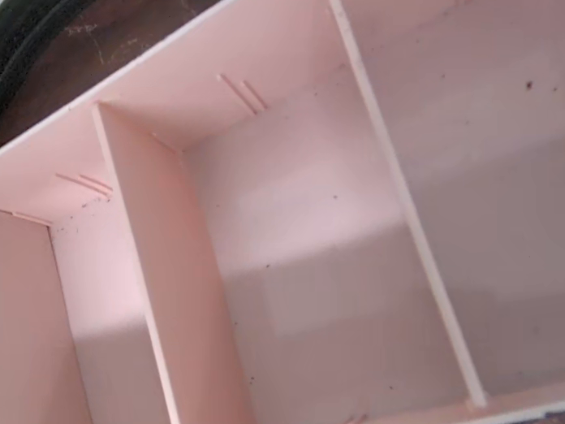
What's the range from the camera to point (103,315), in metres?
The estimated depth of point (103,315) from the camera is 0.228 metres.
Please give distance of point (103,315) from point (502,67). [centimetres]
Measured in 3D, the distance from point (103,315) to point (502,67) is 16.4 centimetres.
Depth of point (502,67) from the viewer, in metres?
Seen from the camera, point (502,67) lies at a depth of 0.206 metres.
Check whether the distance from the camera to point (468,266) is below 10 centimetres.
No.
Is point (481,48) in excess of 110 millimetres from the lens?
Yes.
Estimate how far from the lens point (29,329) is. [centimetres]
Point (29,329) lies at roughly 20.2 centimetres from the camera.
